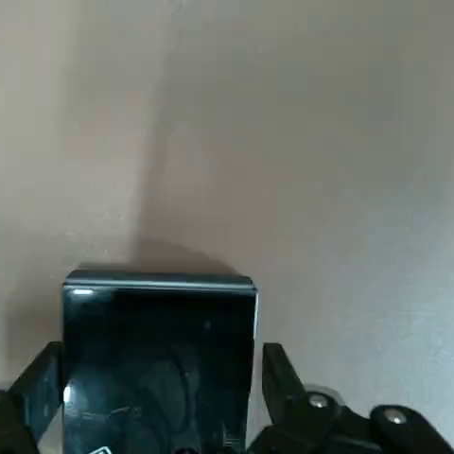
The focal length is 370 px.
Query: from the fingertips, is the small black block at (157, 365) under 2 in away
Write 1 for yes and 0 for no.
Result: 1
